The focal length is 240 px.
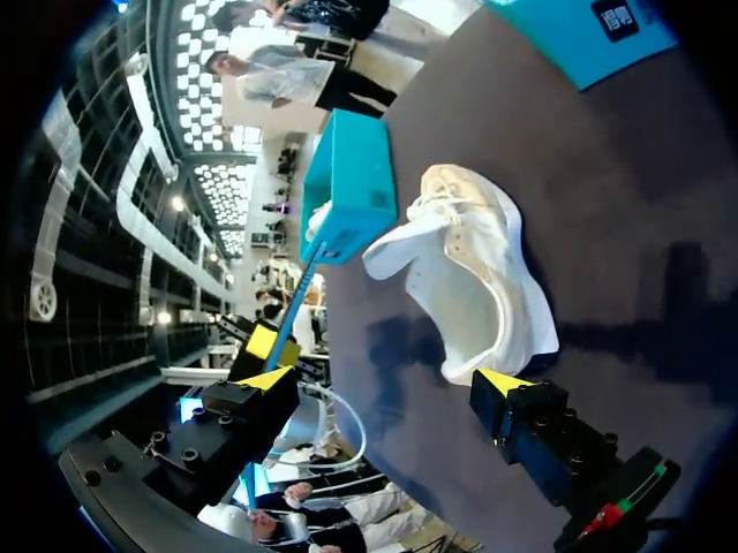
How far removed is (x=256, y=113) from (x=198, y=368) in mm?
7128

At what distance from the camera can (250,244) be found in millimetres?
6697

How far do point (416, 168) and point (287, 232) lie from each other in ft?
23.235

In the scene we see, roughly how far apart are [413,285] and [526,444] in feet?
0.660

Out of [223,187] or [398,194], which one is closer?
[398,194]

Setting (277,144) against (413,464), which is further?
(277,144)

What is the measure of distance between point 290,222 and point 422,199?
708.6 centimetres

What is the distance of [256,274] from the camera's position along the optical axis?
6.442 metres

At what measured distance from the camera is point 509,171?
25.2cm

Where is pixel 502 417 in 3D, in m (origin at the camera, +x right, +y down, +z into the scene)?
(0.045, 0.052, 0.075)

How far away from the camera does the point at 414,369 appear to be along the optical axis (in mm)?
430

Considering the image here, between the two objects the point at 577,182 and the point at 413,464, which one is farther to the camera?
the point at 413,464

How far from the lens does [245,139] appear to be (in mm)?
5400

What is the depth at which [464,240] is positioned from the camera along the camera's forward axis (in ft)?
0.668

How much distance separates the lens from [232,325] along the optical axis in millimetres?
231

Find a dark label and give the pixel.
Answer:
(623, 17)

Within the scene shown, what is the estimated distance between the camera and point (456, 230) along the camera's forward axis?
208 mm

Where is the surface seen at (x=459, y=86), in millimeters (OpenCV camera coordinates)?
(128, -340, 303)
